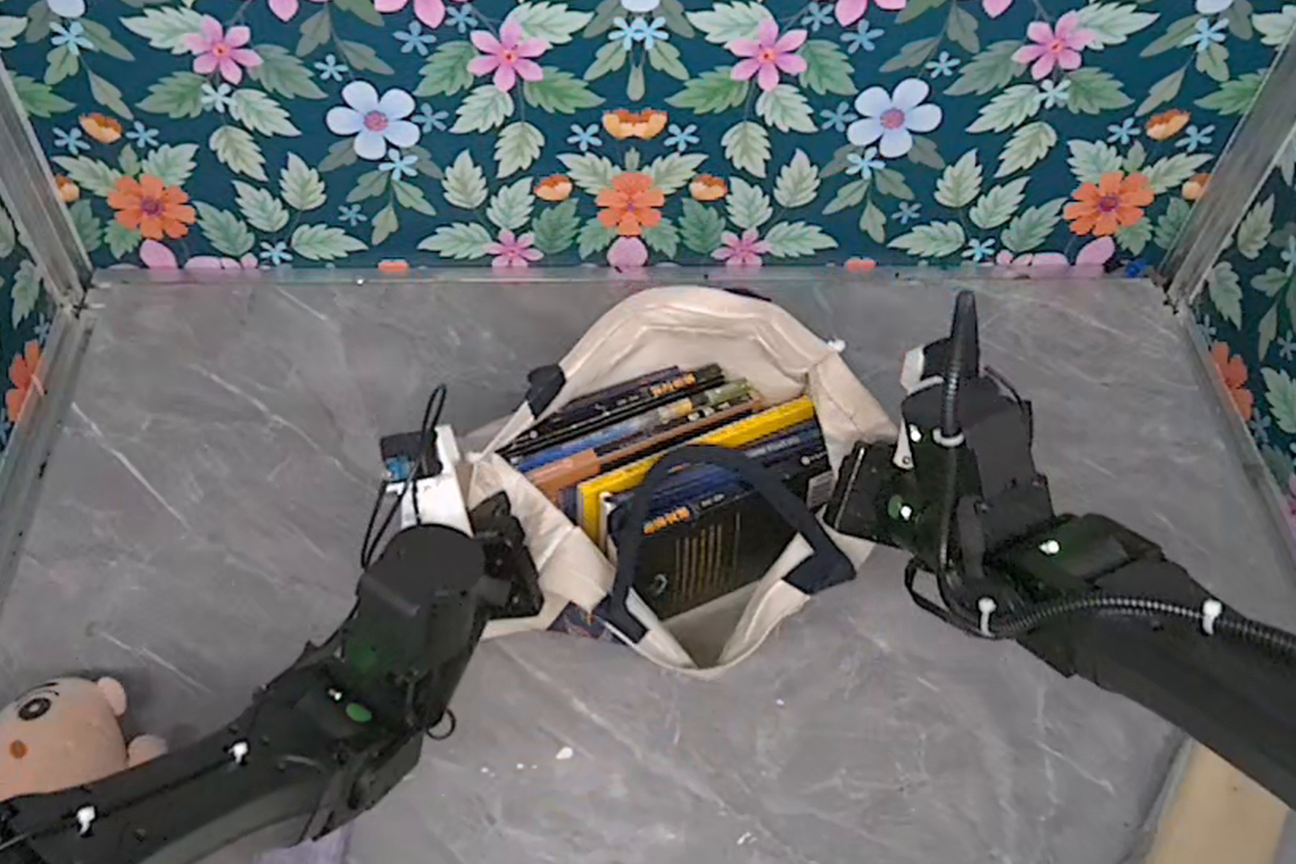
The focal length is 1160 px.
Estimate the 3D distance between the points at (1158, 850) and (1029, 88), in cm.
66.6
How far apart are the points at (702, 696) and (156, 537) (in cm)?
49.8
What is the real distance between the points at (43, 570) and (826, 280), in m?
0.82
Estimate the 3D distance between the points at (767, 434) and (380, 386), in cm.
40.4
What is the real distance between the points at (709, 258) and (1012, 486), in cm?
63.3
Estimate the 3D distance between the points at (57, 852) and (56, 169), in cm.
85.7
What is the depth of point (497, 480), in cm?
87.3
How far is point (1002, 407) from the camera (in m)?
0.66
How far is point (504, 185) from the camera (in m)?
1.18
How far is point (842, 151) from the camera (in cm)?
115.1
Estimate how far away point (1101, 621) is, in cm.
58.4
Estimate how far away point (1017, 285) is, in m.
1.23
